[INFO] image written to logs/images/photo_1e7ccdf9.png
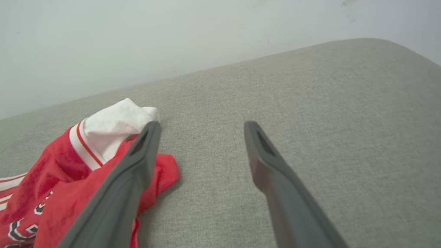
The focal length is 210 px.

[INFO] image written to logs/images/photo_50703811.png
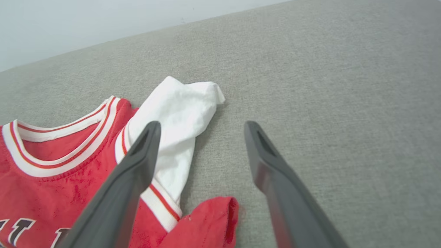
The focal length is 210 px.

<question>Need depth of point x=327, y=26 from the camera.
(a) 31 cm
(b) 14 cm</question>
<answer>a</answer>
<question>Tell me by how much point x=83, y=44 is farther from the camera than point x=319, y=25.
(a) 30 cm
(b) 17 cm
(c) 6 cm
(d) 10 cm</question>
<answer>a</answer>
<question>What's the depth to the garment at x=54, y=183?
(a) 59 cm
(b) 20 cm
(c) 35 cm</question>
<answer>b</answer>
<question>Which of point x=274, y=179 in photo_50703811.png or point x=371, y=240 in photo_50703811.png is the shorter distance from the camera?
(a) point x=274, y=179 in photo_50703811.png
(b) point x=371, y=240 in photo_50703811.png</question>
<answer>a</answer>
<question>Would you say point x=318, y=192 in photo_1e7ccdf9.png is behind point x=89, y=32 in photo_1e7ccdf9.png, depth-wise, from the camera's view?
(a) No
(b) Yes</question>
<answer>a</answer>
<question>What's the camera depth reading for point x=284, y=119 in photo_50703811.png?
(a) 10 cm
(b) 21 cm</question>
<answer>b</answer>
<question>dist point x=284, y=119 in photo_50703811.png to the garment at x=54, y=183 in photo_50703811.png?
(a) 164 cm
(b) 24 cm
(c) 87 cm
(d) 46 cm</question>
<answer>b</answer>
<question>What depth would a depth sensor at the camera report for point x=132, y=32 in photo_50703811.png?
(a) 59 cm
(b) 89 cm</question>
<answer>a</answer>
